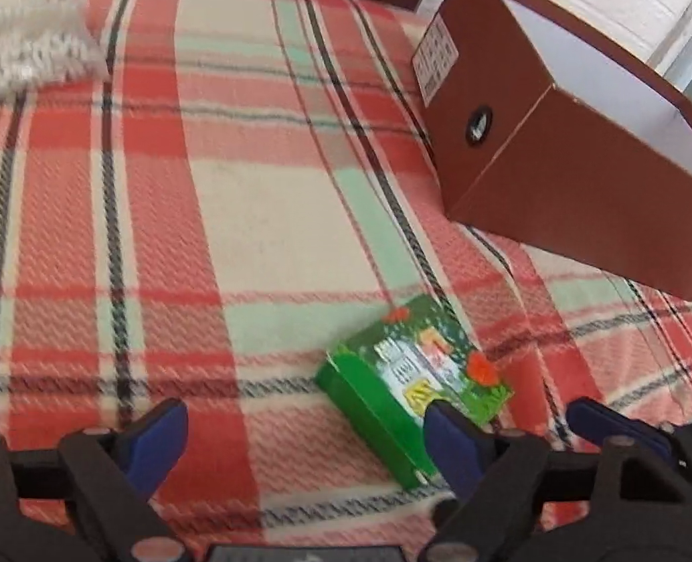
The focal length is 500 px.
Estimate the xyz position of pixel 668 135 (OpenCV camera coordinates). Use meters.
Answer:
(0.326, -0.145, 0.409)

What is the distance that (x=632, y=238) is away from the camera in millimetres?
289

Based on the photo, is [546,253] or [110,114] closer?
[110,114]

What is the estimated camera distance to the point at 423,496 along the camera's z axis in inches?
6.78

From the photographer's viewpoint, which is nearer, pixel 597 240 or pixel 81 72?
pixel 81 72

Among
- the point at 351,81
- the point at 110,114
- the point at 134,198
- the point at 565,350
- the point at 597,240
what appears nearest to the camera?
the point at 134,198

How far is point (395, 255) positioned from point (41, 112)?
194 mm

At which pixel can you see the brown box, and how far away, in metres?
[585,162], 0.236 metres

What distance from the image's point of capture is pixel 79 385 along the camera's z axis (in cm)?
14.7

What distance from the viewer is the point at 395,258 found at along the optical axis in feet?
0.788

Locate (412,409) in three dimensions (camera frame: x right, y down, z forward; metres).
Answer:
(0.024, 0.045, 0.173)

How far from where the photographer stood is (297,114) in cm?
28.3

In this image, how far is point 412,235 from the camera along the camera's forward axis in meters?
0.258

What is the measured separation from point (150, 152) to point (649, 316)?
33.3cm

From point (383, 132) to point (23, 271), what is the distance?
0.222 meters

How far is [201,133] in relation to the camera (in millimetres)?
242

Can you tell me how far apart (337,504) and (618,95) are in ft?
1.396

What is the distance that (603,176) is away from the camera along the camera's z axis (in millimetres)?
243
